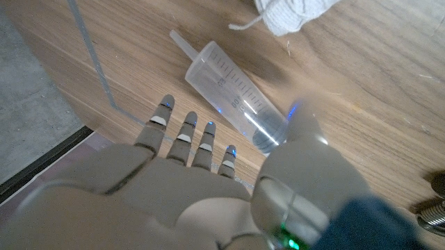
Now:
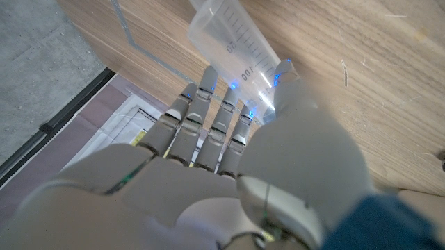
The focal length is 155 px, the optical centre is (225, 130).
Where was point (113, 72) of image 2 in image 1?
[91, 130]
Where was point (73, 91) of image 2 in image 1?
[39, 151]
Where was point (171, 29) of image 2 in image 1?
[151, 95]
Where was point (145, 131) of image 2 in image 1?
hidden
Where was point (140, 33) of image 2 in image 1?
[121, 97]
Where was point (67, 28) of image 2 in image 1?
[50, 91]
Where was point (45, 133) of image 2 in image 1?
out of view
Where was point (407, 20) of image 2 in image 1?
[343, 96]
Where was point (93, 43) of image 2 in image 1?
[74, 104]
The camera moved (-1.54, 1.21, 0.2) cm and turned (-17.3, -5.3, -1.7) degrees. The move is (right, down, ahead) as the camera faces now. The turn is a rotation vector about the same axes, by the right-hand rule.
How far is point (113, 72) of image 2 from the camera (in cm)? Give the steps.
Same point in image 1: (91, 130)
Lens distortion: small
Without the rotation = (91, 130) rotated by (17.3, 5.3, 1.7) degrees = (109, 80)
Disparity in y = 80 - 72 = 8 px, too small to triangulate
Depth ≈ 59.8 cm
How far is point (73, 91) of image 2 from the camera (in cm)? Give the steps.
Same point in image 1: (39, 151)
Lens distortion: small
Without the rotation = (39, 151) rotated by (17.3, 5.3, 1.7) degrees = (69, 99)
Disparity in y = 99 - 91 = 8 px, too small to triangulate
Depth ≈ 54.6 cm
